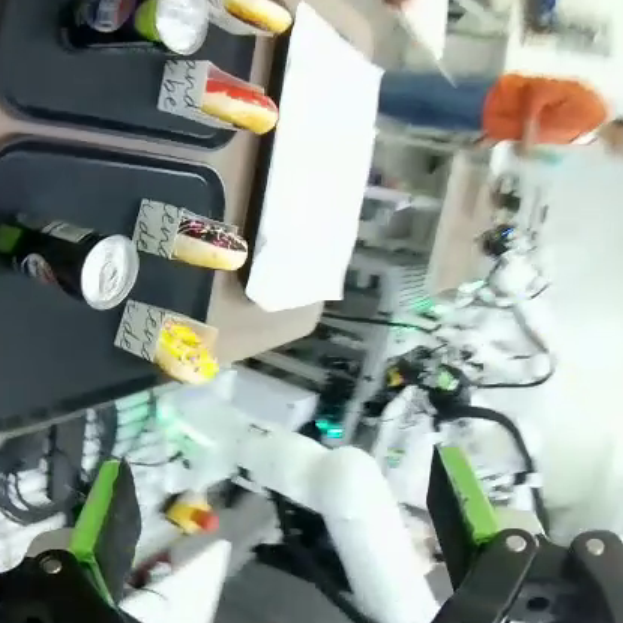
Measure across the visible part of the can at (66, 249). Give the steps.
Actual size ≈ 4.5 cm
Edges: (58, 287), (72, 226)
Size in the image = √((72 − 58)² + (287 − 226)²) = 63 px
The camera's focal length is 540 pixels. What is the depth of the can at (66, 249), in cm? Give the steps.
Distance from the camera = focal length × actual size / size in the image = 540 × 4.5 / 63 = 38.6 cm
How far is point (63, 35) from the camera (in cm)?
38.6
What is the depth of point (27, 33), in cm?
35.7
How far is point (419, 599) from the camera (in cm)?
76.5
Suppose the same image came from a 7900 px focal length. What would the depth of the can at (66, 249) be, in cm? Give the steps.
Distance from the camera = focal length × actual size / size in the image = 7900 × 4.5 / 63 = 564.3 cm
